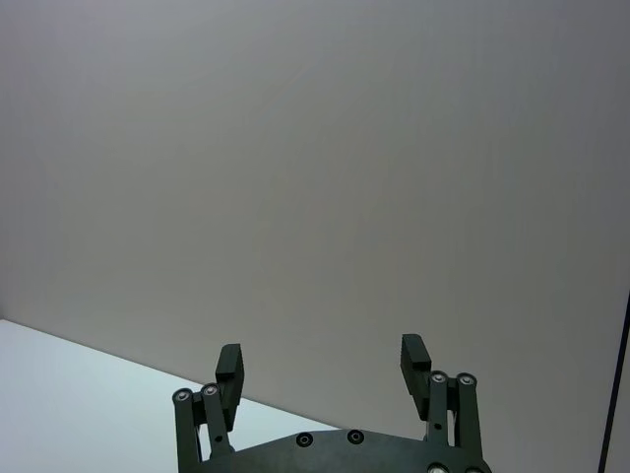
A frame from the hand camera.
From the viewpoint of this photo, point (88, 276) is 25.0 inches away.
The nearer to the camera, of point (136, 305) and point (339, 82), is point (339, 82).
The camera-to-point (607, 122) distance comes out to 11.6 inches.
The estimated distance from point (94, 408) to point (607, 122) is 24.5 inches.
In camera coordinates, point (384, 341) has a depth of 16.5 inches.
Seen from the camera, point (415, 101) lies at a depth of 14.0 inches.
